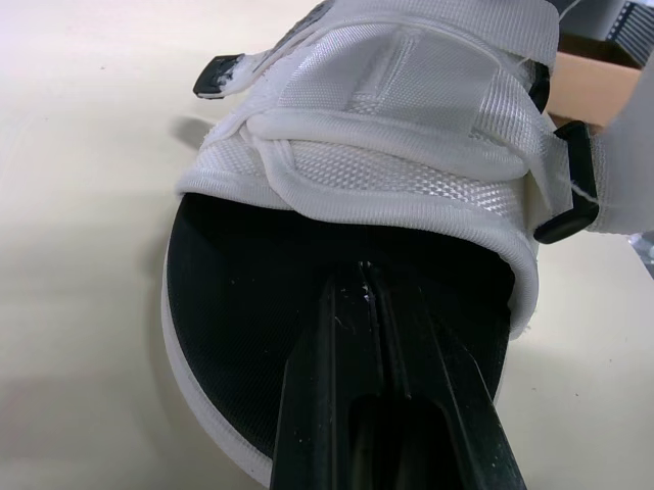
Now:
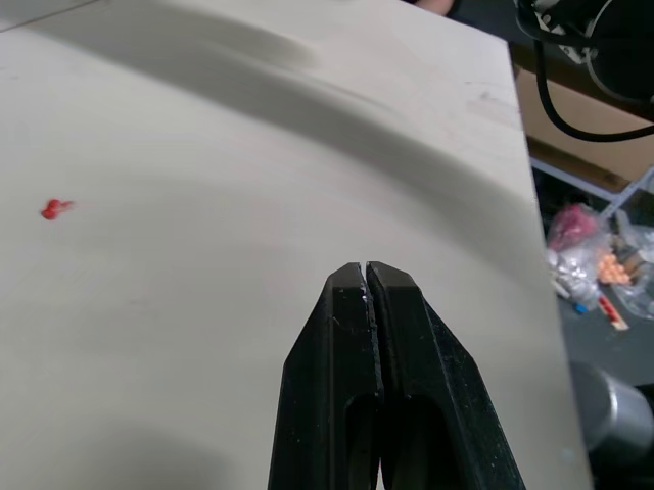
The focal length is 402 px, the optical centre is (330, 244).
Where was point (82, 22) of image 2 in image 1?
out of view
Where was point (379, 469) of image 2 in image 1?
on the gripper
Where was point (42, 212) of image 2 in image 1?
out of view
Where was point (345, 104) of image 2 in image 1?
hidden
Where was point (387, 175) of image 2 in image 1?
hidden
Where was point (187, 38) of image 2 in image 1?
out of view
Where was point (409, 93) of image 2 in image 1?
hidden
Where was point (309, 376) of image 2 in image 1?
on the gripper
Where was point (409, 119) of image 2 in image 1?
hidden
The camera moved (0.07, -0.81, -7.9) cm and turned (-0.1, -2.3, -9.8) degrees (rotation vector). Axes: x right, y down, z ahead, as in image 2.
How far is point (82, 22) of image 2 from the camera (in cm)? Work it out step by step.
Match in image 1: out of view, so can't triangulate
Depth by eye ~ 28.7 cm
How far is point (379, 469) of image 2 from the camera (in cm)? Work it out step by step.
Match in image 1: it moves with the camera, so can't triangulate
Depth by eye ~ 6.4 cm
